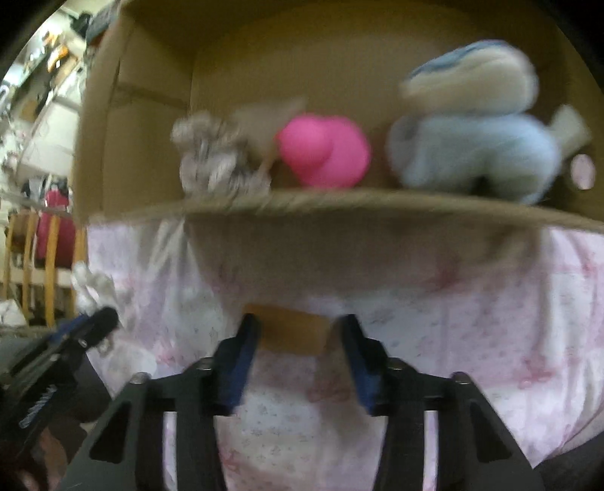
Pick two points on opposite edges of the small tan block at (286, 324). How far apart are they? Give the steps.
Actual size ≈ 2.5 cm
Endpoints: (283, 352), (289, 308)
Size in pixels = √((289 − 283)² + (352 − 308)²) = 44 px
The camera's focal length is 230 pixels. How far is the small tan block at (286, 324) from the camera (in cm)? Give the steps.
Distance = focal length × actual size ÷ size in pixels = 230 × 2.5 ÷ 44 = 13.1 cm
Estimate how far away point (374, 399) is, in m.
0.068
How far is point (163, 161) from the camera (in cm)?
14.3
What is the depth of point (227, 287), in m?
0.144
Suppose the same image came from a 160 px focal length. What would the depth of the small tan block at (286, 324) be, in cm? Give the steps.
Distance = focal length × actual size ÷ size in pixels = 160 × 2.5 ÷ 44 = 9.1 cm
